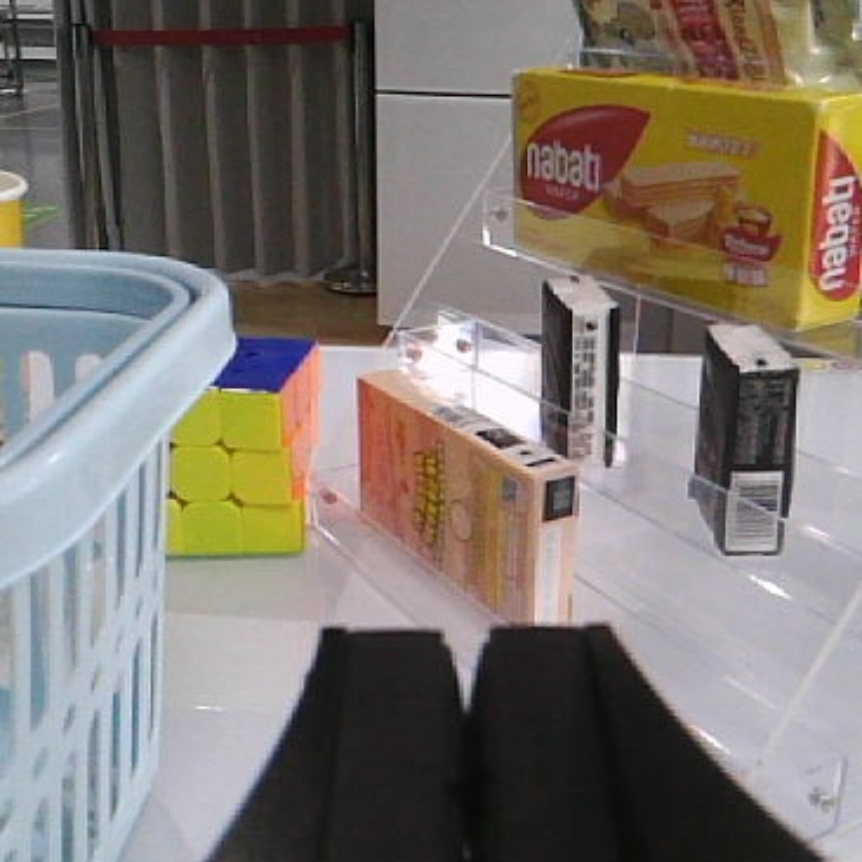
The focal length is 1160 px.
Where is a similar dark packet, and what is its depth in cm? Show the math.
Position in the image: (575, 366)
Opposite edges: (579, 279), (579, 460)
Apparent size = 460 − 279 = 181 px
True size ≈ 8.0 cm
Distance = focal length × true size ÷ apparent size = 1160 × 8.0 ÷ 181 = 51.3 cm
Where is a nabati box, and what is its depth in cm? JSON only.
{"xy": [700, 191], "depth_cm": 48.5}
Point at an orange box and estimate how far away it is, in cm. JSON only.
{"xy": [465, 493], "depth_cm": 51.6}
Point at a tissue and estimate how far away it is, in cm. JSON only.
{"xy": [747, 434], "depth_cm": 41.2}
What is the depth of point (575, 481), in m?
0.479
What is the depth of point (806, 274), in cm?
45.2
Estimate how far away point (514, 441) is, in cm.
50.3
